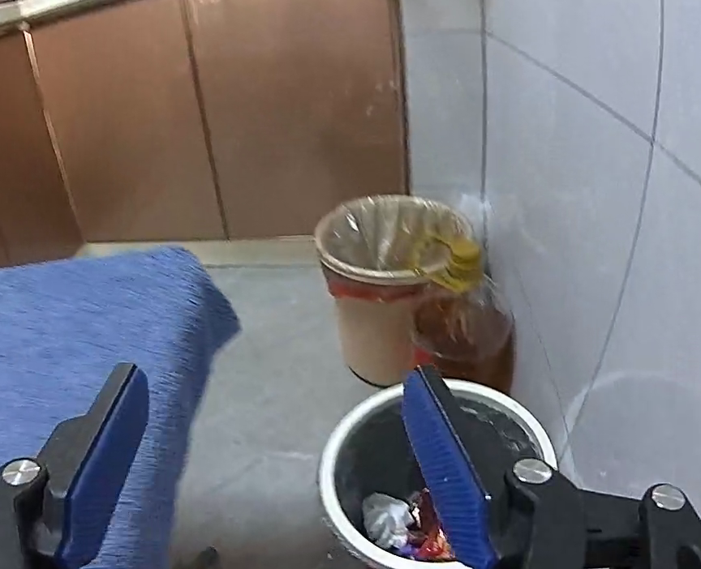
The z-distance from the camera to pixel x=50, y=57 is nine hundred sixty-one millimetres.
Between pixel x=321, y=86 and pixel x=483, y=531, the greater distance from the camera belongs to pixel x=321, y=86.
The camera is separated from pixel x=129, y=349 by three hundred fifty millimetres.
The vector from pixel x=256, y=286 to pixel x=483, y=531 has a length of one thousand one hundred eighty-five millimetres.
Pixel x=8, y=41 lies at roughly eight hundred seventy-one millimetres from the camera.
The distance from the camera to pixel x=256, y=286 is one thousand two hundred twenty-eight millimetres.
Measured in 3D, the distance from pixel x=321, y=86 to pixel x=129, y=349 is eight hundred fourteen millimetres.
